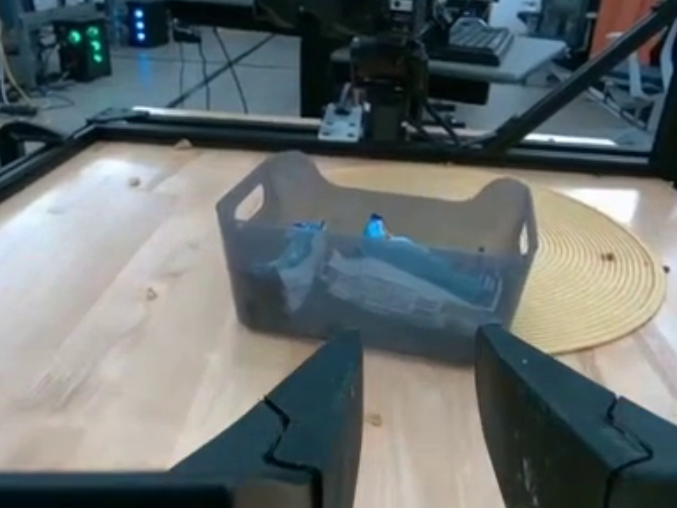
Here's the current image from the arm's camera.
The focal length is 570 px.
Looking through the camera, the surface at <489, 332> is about 10cm away.
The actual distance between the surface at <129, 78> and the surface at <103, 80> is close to 25cm.
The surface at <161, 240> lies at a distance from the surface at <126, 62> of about 535cm.
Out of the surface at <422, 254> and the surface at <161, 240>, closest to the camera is the surface at <422, 254>.
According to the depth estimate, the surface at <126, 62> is 524cm from the camera.
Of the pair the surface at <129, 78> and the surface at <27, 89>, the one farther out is the surface at <129, 78>.
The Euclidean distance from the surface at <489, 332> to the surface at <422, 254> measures 23cm.
